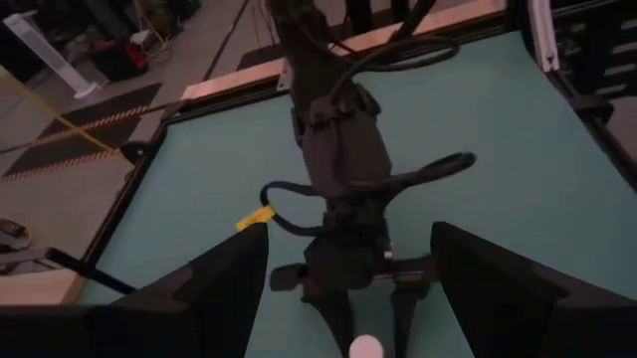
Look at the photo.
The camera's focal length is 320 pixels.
From where this photo was taken, how far away is the surface at (137, 71)? (in meters) Tell me briefly. Answer: About 3.775 metres from the camera.
how far the surface at (432, 158) from the surface at (565, 334)
(in meters) Tell me briefly. Answer: Estimated: 0.392 metres.
how far behind the surface at (440, 343), depth-wise, is the surface at (59, 225)? (in meters) Tell me briefly. Answer: Close to 1.969 metres.
Tell me if the surface at (205, 329) is nearer to the camera than 0.2 metres. Reply YES or NO. Answer: YES
how far away is the surface at (565, 334) from the camera in this shot
(in meters) Tell me briefly. Answer: About 0.055 metres from the camera.
Could you estimate how far the surface at (432, 158) is from the camera? (in meters) Answer in a sentence. Answer: Its depth is about 0.429 metres.
